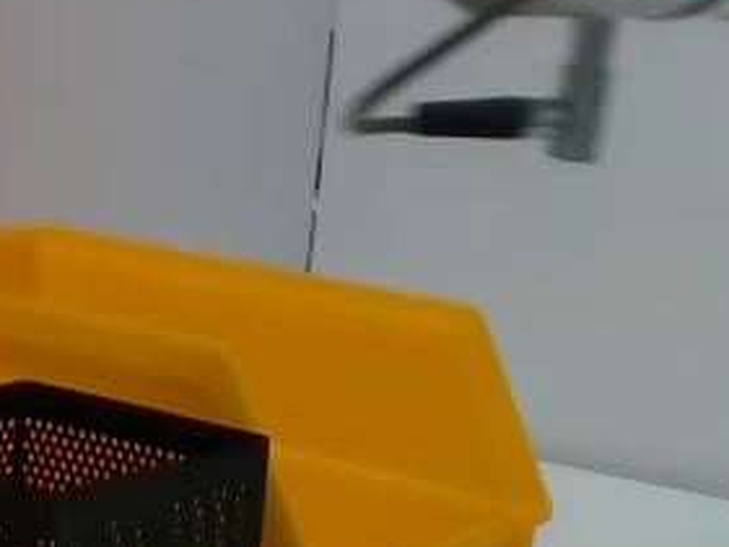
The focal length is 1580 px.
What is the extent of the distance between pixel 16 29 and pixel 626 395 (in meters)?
0.358

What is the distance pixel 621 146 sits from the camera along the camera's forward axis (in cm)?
81.7

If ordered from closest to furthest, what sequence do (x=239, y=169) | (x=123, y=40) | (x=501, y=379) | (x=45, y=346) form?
(x=45, y=346)
(x=501, y=379)
(x=123, y=40)
(x=239, y=169)

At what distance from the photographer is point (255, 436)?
351mm

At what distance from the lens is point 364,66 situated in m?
0.873

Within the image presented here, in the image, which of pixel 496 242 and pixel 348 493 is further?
pixel 496 242

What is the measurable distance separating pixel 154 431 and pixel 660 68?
19.78 inches

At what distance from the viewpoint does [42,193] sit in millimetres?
689

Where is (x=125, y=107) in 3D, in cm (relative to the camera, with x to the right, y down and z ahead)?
(-10.7, -7.4, 73.3)

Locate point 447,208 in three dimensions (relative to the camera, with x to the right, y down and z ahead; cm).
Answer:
(4.5, -3.5, 85.8)

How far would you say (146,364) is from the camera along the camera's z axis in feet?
1.337

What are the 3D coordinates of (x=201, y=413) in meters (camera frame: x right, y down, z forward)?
(-0.041, 0.035, 0.400)

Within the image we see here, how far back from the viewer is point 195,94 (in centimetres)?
77.9

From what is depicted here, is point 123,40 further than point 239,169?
No

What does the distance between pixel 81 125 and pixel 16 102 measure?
4.3cm

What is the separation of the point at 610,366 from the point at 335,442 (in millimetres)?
326

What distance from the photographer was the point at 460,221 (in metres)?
0.856

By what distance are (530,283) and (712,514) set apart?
0.538 feet

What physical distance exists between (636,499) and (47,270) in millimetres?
325

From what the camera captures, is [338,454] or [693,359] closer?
[338,454]

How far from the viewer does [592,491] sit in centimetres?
77.4

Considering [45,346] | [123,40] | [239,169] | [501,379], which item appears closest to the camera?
[45,346]

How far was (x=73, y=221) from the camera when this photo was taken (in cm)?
71.2
